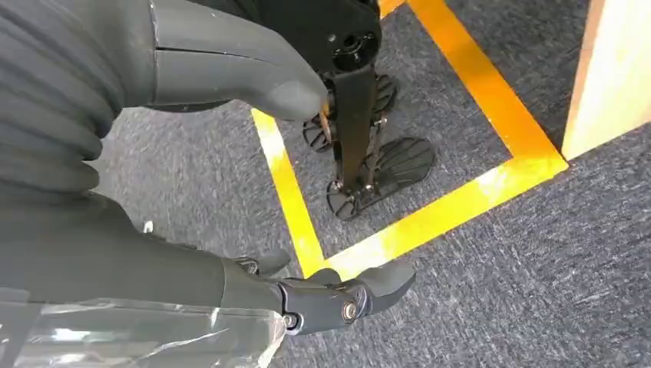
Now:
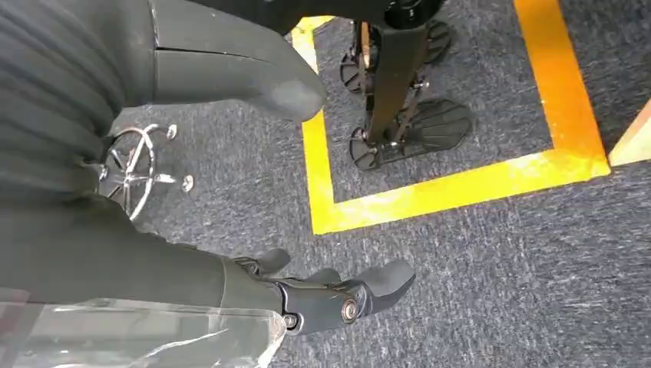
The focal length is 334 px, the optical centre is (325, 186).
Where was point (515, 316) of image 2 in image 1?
[533, 327]
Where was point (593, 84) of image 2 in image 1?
[526, 97]
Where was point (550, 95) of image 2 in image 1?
[494, 113]
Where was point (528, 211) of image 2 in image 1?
[510, 219]
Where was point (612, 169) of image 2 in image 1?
[569, 162]
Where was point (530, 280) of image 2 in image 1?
[534, 286]
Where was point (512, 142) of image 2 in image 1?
[475, 160]
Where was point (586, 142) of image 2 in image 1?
[538, 145]
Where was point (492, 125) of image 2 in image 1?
[453, 150]
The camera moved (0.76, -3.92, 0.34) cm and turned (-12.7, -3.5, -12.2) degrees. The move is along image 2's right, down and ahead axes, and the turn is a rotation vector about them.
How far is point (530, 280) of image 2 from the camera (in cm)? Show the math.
In image 1: (534, 286)
Lens distortion: small
Without the rotation = (534, 286) rotated by (12.7, 3.5, 12.2) degrees = (533, 255)
Disparity in y = 255 − 280 = -25 px
Pixels from centre = 255 − 186 = 69 px
Depth = (focal length × move down − pixels from centre × move ahead) ÷ disparity = (334 × (-3.92) − 69 × 0.34) ÷ (-25) = (-1309.28 − 23.46) ÷ (-25) = -1332.74 ÷ (-25) = 53.3 cm
